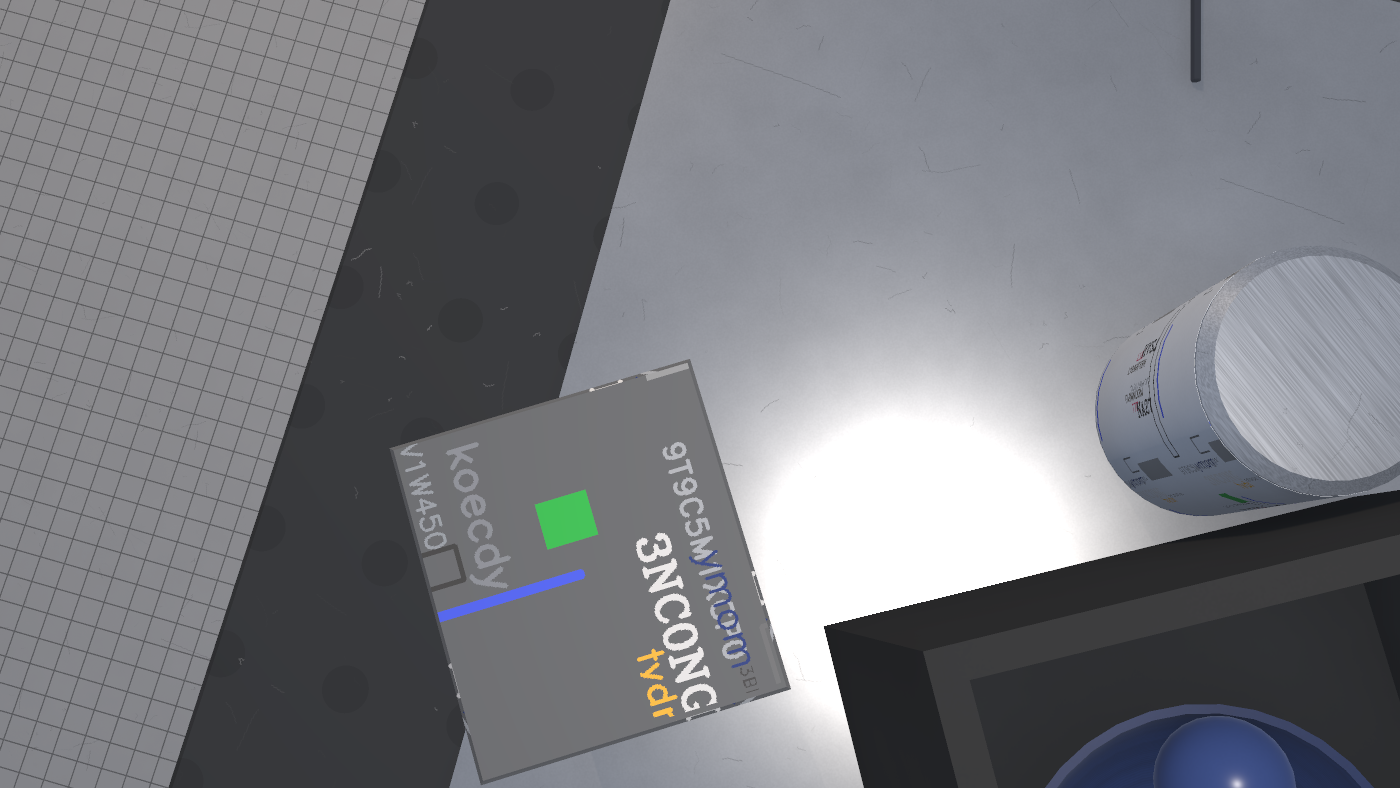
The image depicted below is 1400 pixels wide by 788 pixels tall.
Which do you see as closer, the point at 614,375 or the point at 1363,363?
the point at 1363,363

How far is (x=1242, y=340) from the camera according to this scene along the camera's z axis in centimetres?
39.4

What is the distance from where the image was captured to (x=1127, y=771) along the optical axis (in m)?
0.469

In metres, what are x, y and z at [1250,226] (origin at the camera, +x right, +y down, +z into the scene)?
(0.207, -0.063, 0.512)

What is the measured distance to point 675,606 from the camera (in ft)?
0.914

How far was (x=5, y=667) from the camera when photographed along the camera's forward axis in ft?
3.925

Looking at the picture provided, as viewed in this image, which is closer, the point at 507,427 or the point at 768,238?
the point at 507,427

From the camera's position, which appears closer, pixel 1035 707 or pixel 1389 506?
pixel 1389 506

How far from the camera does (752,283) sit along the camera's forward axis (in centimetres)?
50.8

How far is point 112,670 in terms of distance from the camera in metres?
1.196

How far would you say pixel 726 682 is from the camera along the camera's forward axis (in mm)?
276

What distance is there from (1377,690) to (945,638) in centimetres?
27.4

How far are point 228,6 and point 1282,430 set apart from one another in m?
1.149

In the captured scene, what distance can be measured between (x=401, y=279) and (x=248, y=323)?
31.14 inches

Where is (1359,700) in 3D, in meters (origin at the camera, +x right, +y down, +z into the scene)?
(0.234, 0.109, 0.483)

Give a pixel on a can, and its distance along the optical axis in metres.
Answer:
[1261,388], 0.391 metres

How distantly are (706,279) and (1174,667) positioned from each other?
21.9cm

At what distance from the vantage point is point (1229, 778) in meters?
0.418
